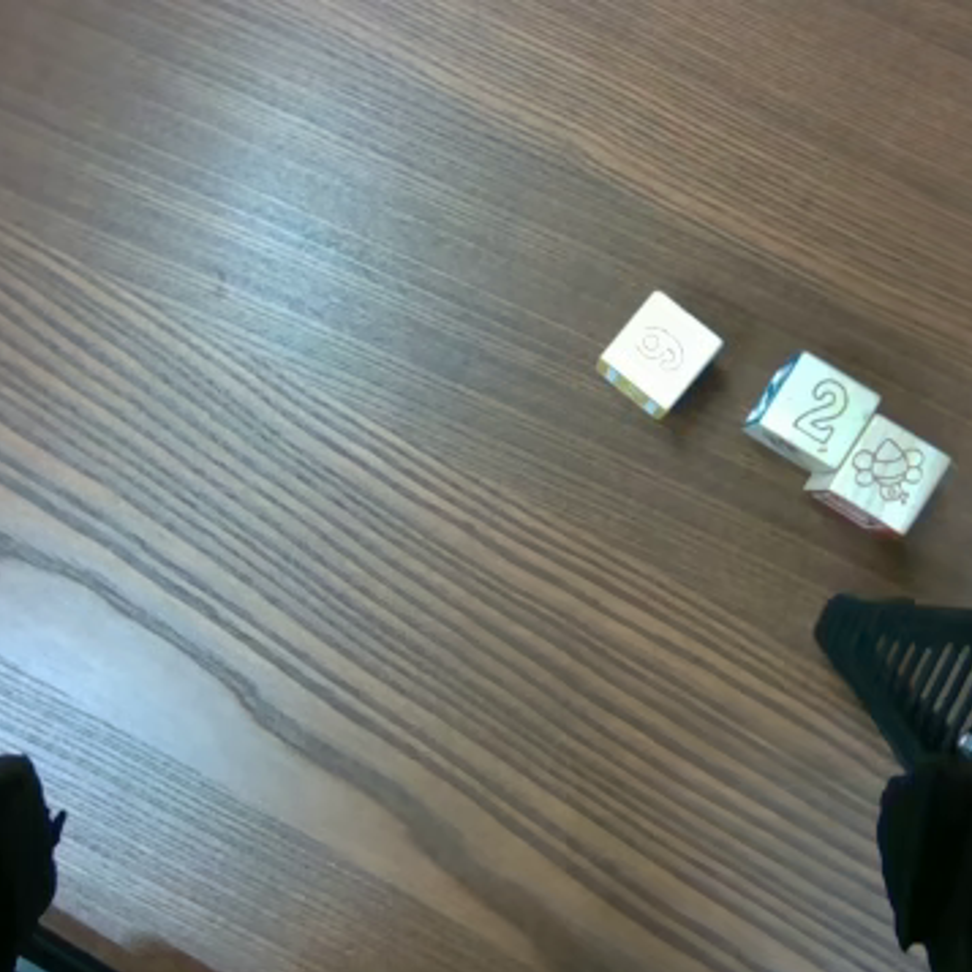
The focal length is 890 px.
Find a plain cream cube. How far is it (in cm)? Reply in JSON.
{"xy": [875, 491], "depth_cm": 29.0}
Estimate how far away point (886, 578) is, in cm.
31.8
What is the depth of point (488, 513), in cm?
32.9
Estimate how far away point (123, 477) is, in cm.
34.0
